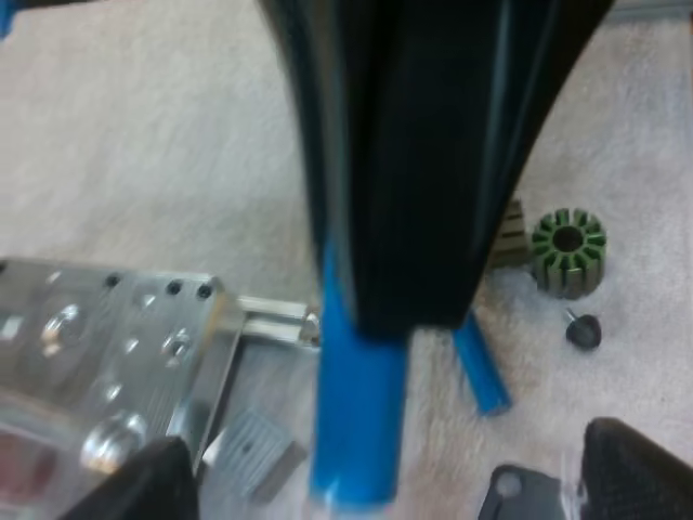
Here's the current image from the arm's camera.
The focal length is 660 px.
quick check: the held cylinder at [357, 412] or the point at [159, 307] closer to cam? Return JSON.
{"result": "held cylinder at [357, 412]"}
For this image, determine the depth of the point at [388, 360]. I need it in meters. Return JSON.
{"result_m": 0.120}
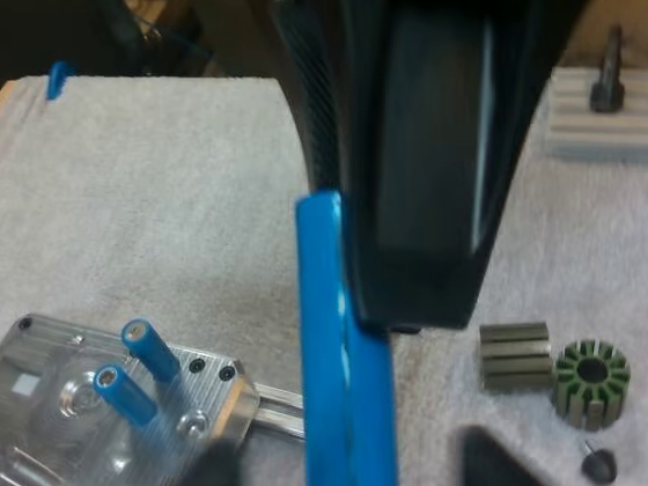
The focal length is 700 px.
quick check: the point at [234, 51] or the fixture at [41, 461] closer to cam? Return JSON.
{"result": "fixture at [41, 461]"}
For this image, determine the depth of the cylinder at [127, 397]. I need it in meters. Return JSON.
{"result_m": 0.400}
